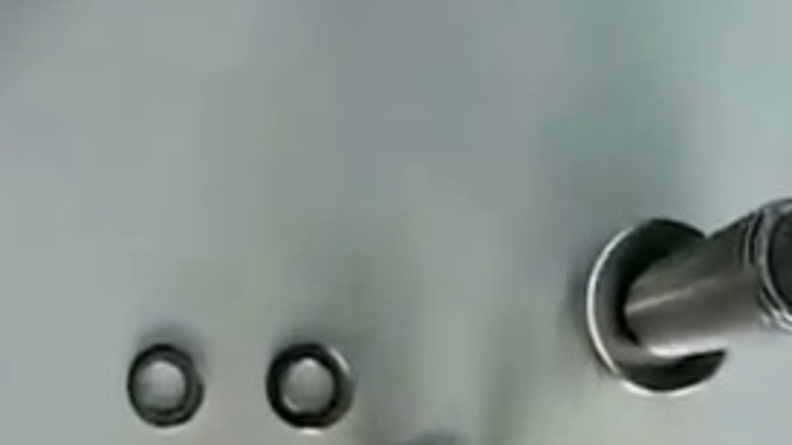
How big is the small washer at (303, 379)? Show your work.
Physical size ≈ 1.9 cm
Edge pixels: (278, 354), (339, 415)
Apparent size = √((339 - 278)² + (415 - 354)²) = 86 px
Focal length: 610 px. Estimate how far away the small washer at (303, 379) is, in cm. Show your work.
Depth = focal length × physical size / apparent size = 610 × 1.9 / 86 = 13.5 cm
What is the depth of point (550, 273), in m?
0.136
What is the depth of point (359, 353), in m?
0.132
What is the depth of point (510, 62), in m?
0.150
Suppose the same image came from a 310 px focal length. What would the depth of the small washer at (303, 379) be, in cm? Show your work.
Depth = focal length × physical size / apparent size = 310 × 1.9 / 86 = 6.8 cm
